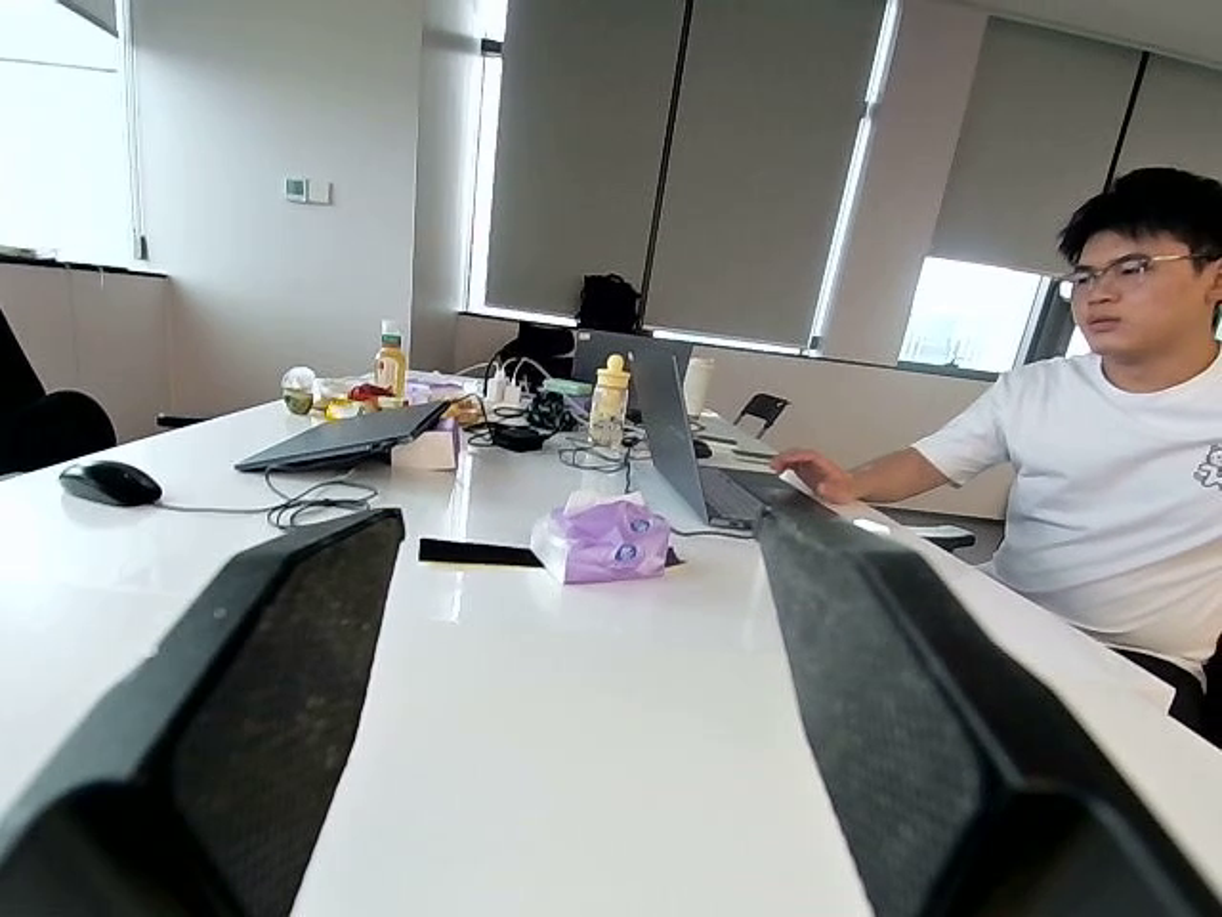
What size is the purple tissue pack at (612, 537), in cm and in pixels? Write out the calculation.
Physical size ≈ 14.7 cm
Opposite edges: (531, 537), (669, 537)
Size in pixels = 669 - 531 = 138 px
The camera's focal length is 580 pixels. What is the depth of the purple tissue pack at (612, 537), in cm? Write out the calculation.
Depth = focal length × physical size / size in pixels = 580 × 14.7 / 138 = 61.8 cm
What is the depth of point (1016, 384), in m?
1.010
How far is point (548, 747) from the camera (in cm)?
35.3
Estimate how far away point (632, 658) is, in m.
0.460
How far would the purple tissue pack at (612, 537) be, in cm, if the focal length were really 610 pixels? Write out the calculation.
Depth = focal length × physical size / size in pixels = 610 × 14.7 / 138 = 65.0 cm
